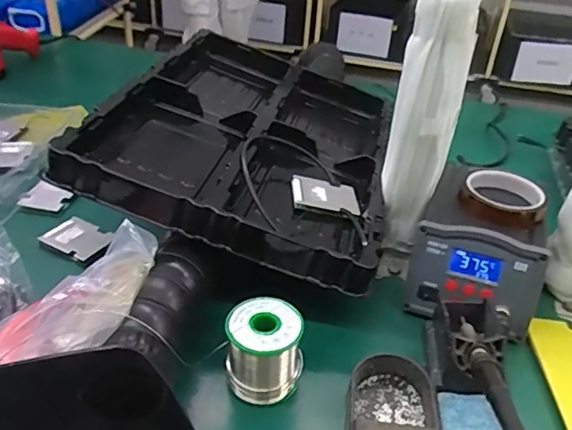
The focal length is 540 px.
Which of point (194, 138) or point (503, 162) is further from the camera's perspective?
point (503, 162)

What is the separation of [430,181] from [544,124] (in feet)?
2.008

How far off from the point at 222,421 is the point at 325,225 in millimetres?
238

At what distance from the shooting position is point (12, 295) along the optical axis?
561 millimetres

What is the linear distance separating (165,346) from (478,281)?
0.322 m

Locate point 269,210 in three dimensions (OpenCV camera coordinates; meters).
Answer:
(-0.019, -0.006, 0.608)

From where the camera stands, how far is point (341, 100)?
0.902 metres

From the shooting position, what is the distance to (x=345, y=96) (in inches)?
35.66

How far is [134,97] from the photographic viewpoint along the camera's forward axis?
65.6 cm

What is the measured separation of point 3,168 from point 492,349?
67.4 centimetres

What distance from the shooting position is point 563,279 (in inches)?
23.79

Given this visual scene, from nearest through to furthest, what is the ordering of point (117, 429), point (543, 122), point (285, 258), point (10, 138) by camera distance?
point (117, 429), point (285, 258), point (10, 138), point (543, 122)

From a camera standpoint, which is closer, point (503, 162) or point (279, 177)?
point (279, 177)

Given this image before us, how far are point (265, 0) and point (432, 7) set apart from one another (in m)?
2.321

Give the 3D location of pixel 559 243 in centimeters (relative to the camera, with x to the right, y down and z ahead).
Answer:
(30.7, 3.2, 60.4)

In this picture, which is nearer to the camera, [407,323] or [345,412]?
[345,412]

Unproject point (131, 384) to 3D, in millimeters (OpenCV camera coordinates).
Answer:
(-116, 127, 404)

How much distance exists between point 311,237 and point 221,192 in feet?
0.400

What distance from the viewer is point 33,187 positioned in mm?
746

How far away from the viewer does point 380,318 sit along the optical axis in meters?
0.593

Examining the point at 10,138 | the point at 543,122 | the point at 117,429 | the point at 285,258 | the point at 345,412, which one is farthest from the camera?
the point at 543,122

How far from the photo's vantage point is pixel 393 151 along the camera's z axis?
1.940ft

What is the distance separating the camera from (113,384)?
398mm
